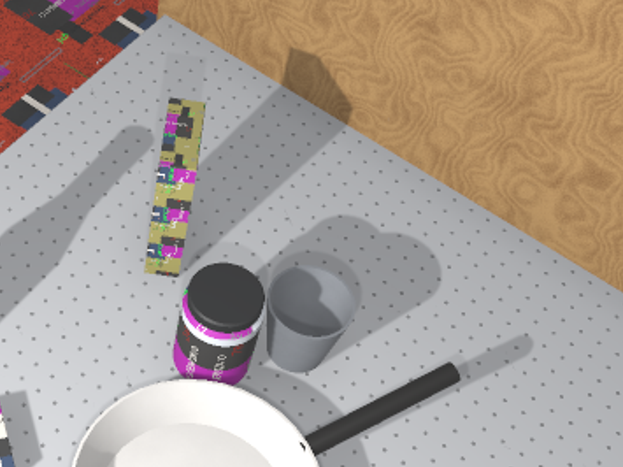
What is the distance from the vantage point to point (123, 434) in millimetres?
1179

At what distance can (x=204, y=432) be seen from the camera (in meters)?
1.21

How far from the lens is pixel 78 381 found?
4.006ft

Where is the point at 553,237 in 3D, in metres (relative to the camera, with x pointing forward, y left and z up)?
(1.429, -0.267, -0.006)

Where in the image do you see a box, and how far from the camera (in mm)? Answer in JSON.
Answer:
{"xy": [174, 186], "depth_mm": 1200}

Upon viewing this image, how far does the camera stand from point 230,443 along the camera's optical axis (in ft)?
3.97

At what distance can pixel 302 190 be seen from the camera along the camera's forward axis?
1.43m

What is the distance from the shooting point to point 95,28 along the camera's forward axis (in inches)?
99.47

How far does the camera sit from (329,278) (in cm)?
125.8

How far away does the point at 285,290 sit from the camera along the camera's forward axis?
1265mm
